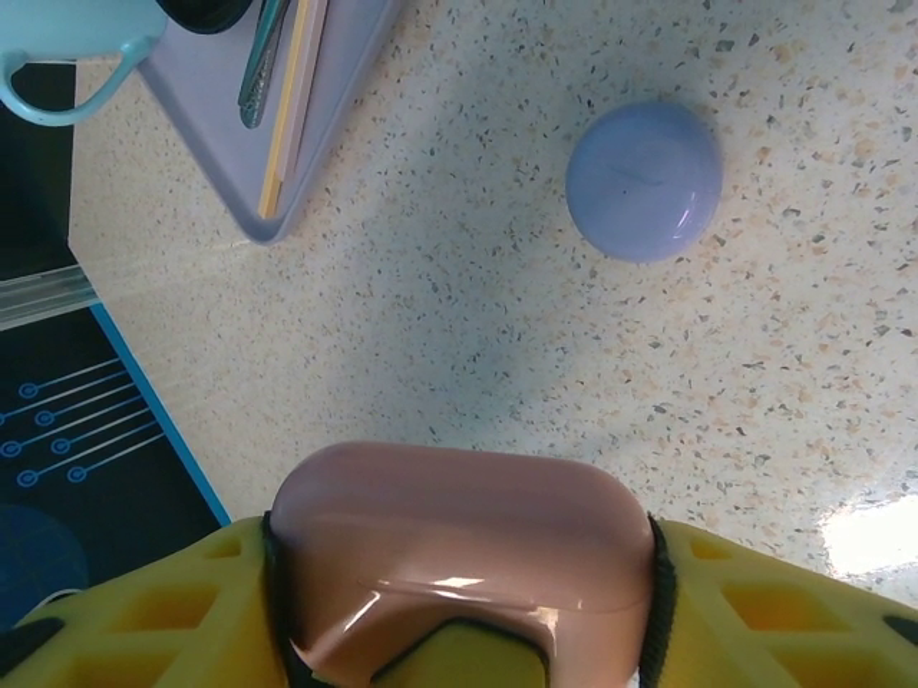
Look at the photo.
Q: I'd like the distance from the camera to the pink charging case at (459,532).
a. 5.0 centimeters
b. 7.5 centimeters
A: b
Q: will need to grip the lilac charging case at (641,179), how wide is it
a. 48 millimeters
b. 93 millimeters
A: a
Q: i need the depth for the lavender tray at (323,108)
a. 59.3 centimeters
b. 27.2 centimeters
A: b
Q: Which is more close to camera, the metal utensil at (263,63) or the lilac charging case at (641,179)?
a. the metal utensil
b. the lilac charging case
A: b
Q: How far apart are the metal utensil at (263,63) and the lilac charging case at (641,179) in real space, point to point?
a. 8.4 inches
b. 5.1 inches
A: a
